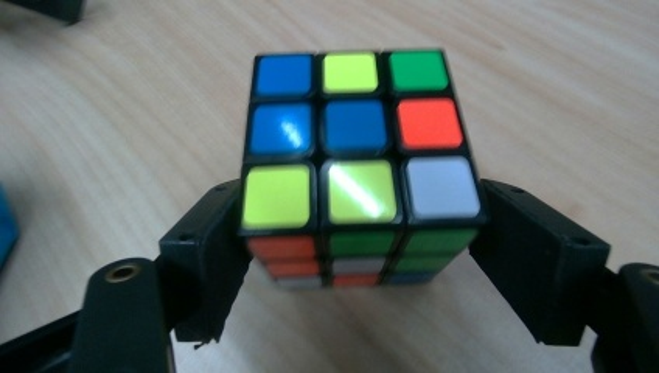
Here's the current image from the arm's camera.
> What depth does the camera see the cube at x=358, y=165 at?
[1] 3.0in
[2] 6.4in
[1]
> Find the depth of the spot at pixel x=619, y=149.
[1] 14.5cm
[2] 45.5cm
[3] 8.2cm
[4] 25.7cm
[1]
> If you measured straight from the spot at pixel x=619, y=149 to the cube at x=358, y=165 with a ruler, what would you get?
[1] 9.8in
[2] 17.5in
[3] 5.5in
[3]
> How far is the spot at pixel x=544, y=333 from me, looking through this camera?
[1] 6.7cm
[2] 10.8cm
[1]
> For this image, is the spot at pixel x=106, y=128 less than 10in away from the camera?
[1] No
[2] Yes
[2]
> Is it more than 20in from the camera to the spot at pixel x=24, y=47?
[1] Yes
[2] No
[2]
